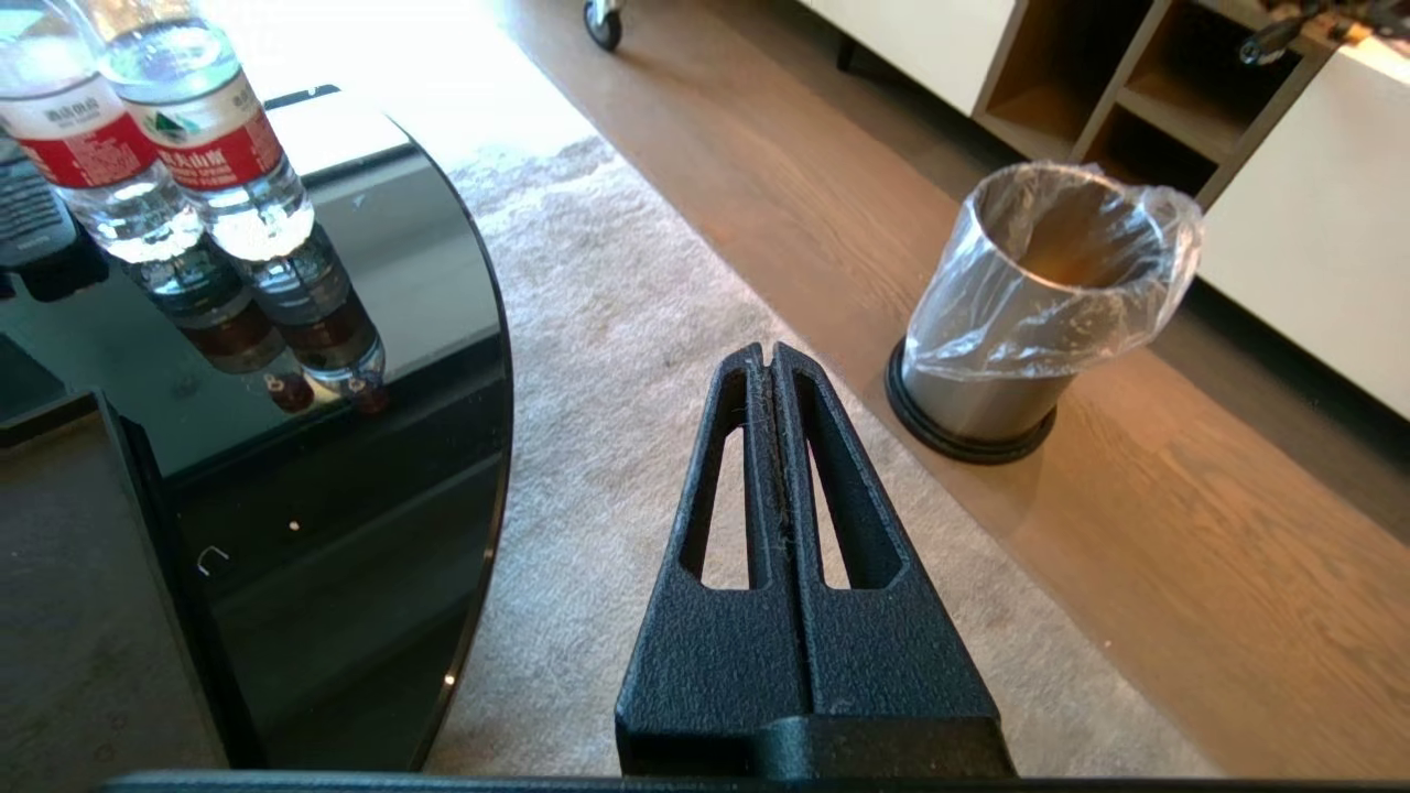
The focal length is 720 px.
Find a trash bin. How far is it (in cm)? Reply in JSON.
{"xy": [1070, 260], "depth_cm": 82.4}
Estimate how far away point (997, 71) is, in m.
1.106
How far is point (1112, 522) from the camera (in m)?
0.887
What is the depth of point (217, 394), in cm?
41.6
